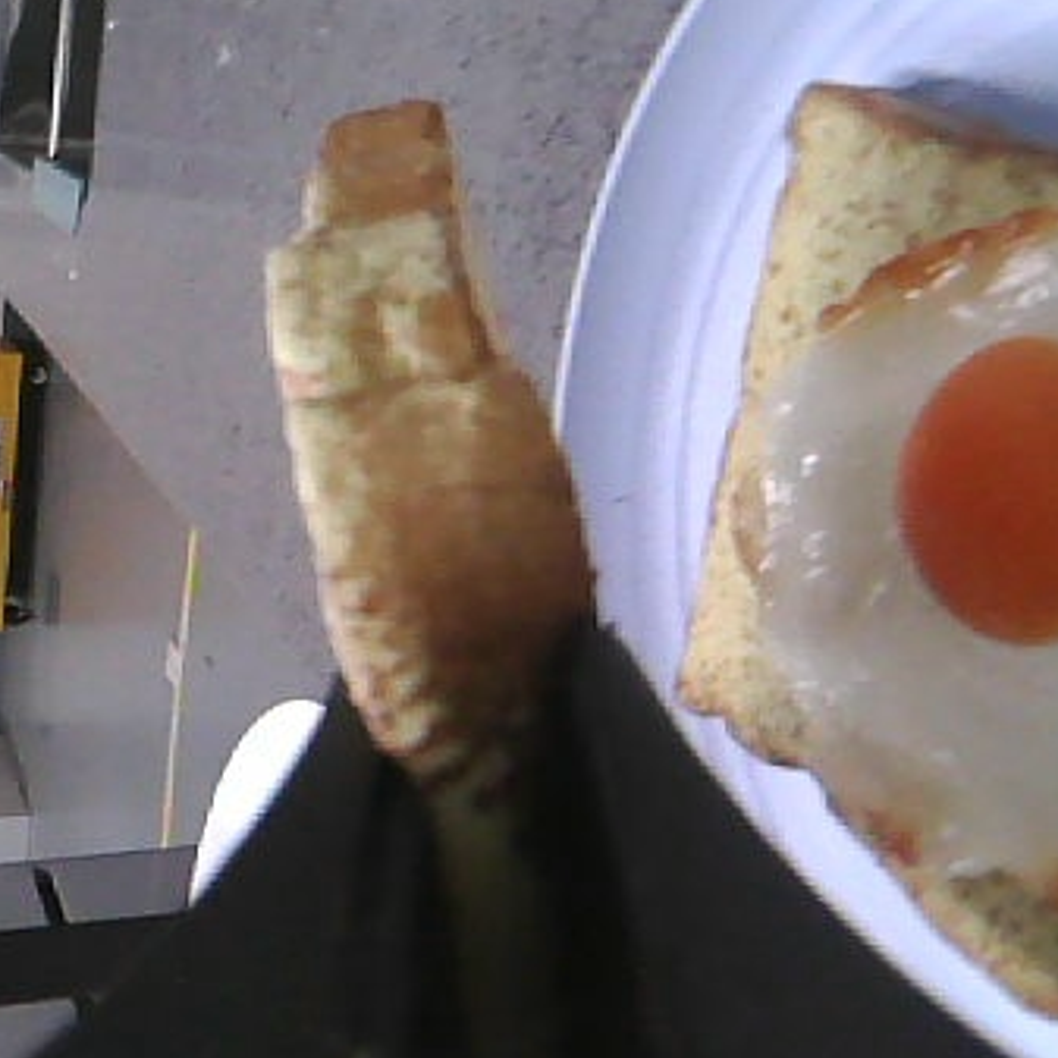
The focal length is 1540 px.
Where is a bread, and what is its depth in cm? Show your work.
Location: (431, 472)
Opposite edges: (297, 476), (549, 423)
Span in the image = sqrt((549 - 297)^2 + (476 - 423)^2) = 258 px
Physical span ≈ 1.8 cm
Depth = focal length * physical span / span in the image = 1540 * 1.8 / 258 = 10.7 cm
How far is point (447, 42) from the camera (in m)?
0.443
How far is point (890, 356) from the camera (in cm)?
21.3
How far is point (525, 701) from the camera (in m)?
0.099
